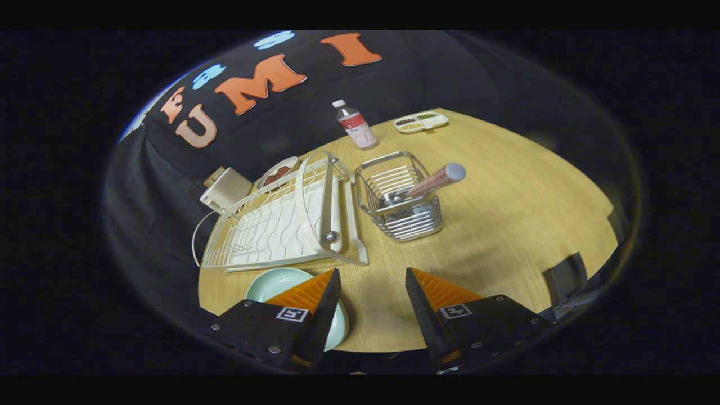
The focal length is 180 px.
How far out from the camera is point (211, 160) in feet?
2.23

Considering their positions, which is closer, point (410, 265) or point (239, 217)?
point (410, 265)

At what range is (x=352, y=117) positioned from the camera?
40.2cm

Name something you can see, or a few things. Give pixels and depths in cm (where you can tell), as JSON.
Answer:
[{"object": "plate", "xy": [270, 284], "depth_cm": 27.3}, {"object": "wire basket", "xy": [400, 197]}, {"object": "wooden table", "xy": [506, 225], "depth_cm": 20.4}, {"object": "dish rack", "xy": [281, 225], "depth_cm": 39.7}]

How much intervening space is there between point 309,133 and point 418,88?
1.605ft

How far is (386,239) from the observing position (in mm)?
273

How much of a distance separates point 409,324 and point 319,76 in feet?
2.69

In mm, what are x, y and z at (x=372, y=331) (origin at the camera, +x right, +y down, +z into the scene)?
(9, 175, 183)

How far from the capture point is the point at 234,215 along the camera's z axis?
499 mm

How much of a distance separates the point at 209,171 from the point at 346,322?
42.33 inches

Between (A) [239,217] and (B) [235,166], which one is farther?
(B) [235,166]

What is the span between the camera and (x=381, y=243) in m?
0.27

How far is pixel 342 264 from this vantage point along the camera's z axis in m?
0.27

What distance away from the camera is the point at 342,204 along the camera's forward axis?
36.9 cm

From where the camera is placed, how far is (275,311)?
0.07 meters

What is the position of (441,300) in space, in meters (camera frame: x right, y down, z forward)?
(0.046, 0.063, 0.092)

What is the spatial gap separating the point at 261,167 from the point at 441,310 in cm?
92.6

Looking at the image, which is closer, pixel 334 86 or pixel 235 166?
pixel 334 86
